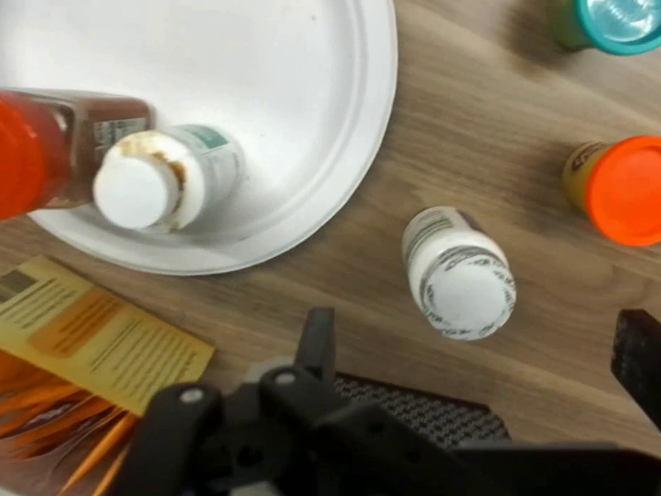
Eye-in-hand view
Straight-line distance, the plate at (289,109) to the orange-lidded tub at (632,191): 17.5 cm.
Straight-line distance, the teal-lidded tub at (625,23) to the spot at pixel (294,236): 18.4 cm.
Straight-line distance, the spot at pixel (111,84) to the spot at pixel (394,451): 26.2 cm.
Straight-line distance, the spot at pixel (286,119) to the spot at pixel (101,394): 16.0 cm.
Straight-line distance, the spot at pixel (236,118) to the spot at pixel (8,140): 11.9 cm.
From the viewpoint of this photo, the teal-lidded tub at (625,23) is 21.4 cm away.
The distance from the camera to the orange-lidded tub at (632,191) is 23.1 cm.
